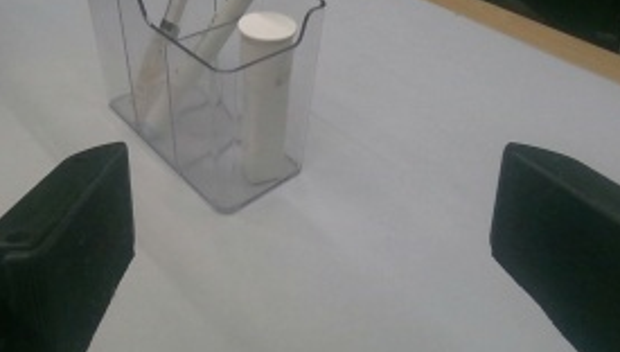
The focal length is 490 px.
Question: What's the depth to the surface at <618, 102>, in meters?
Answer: 0.377 meters

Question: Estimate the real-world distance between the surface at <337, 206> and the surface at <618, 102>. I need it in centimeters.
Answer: 24.7 centimeters

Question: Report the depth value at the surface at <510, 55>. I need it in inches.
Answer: 16.3 inches

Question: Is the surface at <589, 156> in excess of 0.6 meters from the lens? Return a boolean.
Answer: false

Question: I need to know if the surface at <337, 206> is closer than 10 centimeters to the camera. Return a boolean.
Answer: false

